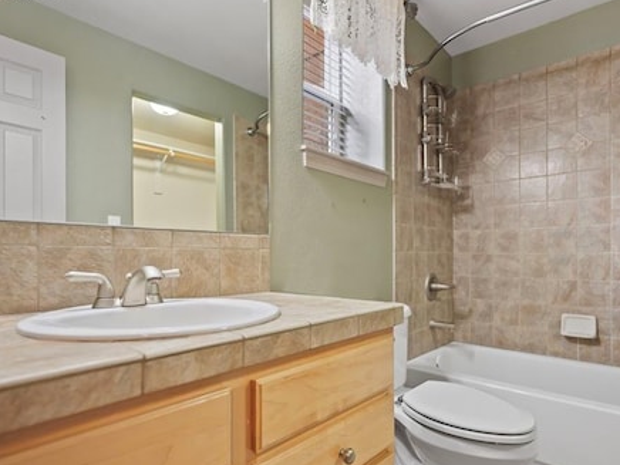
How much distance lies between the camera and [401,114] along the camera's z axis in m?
2.15

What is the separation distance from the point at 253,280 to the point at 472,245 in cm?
180

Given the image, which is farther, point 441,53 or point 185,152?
point 441,53

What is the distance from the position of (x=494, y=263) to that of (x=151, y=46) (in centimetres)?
223

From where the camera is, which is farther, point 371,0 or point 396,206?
point 396,206

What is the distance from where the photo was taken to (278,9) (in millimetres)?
1453

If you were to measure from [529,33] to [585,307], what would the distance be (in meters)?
1.72

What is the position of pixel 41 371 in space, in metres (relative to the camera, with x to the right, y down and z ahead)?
(-0.29, 0.15, 0.44)

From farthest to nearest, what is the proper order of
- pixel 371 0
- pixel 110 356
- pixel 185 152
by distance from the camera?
1. pixel 371 0
2. pixel 185 152
3. pixel 110 356

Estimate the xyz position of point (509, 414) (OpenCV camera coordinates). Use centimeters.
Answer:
(72, 65, 130)

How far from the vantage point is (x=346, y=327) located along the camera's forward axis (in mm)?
796

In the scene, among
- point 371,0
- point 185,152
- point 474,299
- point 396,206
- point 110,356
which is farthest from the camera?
point 474,299

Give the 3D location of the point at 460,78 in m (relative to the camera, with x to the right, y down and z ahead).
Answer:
(1.06, -1.07, 2.69)

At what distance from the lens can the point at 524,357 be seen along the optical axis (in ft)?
7.31

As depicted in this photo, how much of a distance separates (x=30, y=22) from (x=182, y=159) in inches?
17.4

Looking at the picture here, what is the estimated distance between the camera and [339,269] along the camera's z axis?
169cm

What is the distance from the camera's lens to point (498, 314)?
2.41m

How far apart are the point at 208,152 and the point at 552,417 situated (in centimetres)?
180

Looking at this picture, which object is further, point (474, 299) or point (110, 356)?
point (474, 299)

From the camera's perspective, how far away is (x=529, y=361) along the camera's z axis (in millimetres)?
2204

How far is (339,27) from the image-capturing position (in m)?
1.50

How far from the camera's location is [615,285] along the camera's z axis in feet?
6.60

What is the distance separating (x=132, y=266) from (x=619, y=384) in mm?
2398
